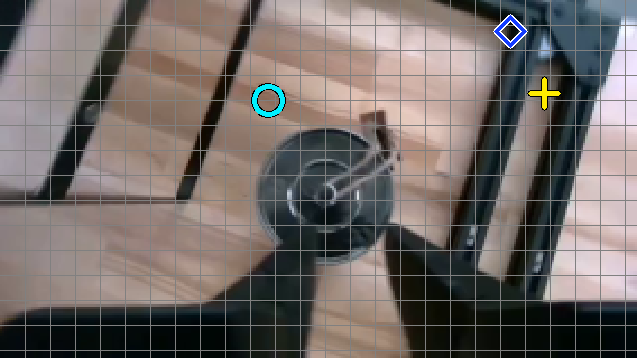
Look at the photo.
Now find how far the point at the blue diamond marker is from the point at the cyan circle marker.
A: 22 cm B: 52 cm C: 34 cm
A: 22 cm
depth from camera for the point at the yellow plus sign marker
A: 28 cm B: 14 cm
A: 28 cm
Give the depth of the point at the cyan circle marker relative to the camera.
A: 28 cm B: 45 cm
A: 28 cm
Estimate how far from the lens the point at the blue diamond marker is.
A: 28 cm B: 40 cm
A: 28 cm
